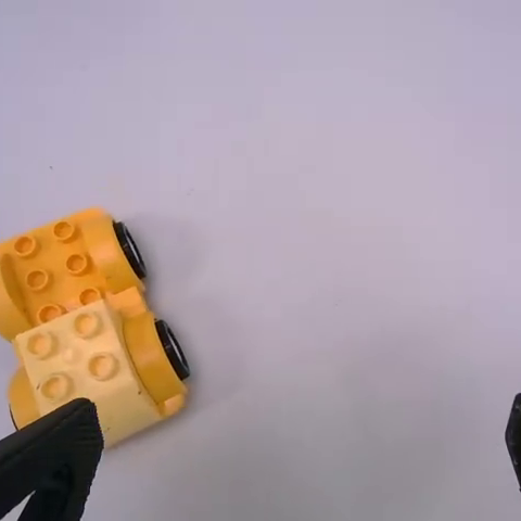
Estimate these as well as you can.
What's the along-axis gap between the gripper tips and the light yellow block near (x=90, y=364)? Measure in cm. Number only.
4.5
Tell me whether the light yellow block near (x=90, y=364) is left or right of the end effector.
left
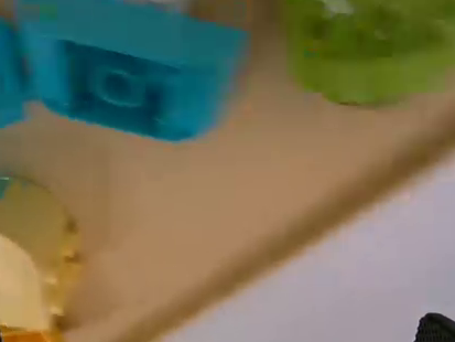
What's the along-axis gap between the gripper tips and the pale yellow curved block near (x=23, y=248)? Measure in cm. Number only.
5.1
Tell me whether the pale yellow curved block near (x=23, y=248) is left or right of the end effector.
left
